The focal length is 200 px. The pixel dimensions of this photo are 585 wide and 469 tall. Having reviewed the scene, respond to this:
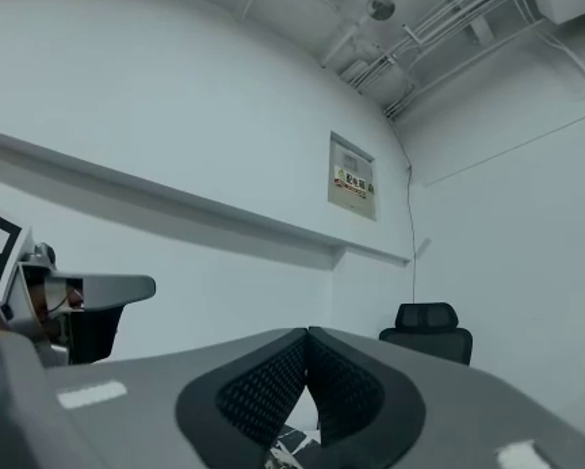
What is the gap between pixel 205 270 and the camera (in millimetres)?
849

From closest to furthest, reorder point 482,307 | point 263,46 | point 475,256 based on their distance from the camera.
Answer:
1. point 482,307
2. point 475,256
3. point 263,46

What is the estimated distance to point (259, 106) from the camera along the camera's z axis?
3.276ft

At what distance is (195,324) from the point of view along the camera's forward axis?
2.544 feet

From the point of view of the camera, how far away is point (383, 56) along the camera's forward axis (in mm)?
1260

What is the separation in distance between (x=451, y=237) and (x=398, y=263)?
42.9 cm

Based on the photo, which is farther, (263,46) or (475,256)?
(263,46)

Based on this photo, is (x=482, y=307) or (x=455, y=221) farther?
(x=455, y=221)

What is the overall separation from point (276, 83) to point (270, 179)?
0.72 meters

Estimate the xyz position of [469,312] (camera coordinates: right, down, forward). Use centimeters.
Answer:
(111.5, 51.1, 99.5)

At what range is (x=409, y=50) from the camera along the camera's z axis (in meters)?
1.19

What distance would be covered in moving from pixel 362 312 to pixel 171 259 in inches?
39.98

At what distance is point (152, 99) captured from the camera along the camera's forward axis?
715 mm

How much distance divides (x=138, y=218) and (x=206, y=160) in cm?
37.5

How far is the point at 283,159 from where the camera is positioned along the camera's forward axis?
39.28 inches

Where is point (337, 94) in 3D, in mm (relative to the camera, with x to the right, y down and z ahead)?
(352, -1133, 1422)

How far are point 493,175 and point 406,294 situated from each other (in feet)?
3.47

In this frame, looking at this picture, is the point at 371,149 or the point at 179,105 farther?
the point at 371,149

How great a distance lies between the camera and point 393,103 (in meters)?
1.69

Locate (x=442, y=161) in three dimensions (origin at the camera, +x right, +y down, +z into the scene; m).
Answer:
(1.205, -0.586, 1.353)

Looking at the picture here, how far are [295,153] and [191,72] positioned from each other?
0.71 meters

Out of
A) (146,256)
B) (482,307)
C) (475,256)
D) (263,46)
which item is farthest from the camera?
(263,46)

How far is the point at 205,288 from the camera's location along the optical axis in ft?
2.73
